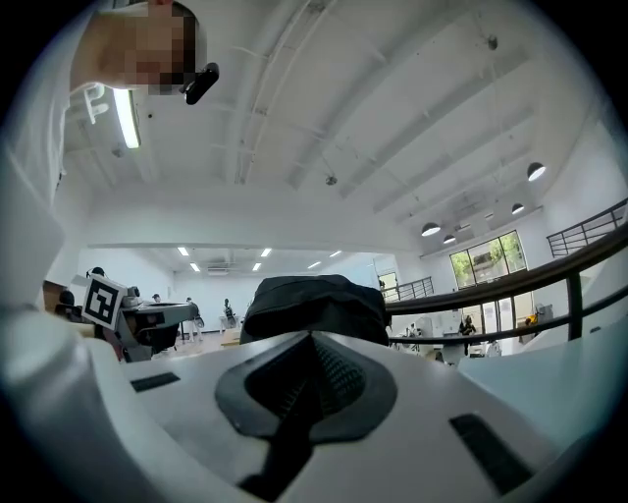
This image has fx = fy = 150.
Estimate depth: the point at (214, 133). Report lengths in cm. 151.7 cm
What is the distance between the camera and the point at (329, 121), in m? 1.859 m
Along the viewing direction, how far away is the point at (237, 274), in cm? 607.1 cm
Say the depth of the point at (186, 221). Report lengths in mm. 1878 mm
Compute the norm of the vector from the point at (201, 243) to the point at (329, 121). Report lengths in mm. 2740 mm
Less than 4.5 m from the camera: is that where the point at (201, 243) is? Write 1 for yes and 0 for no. 1
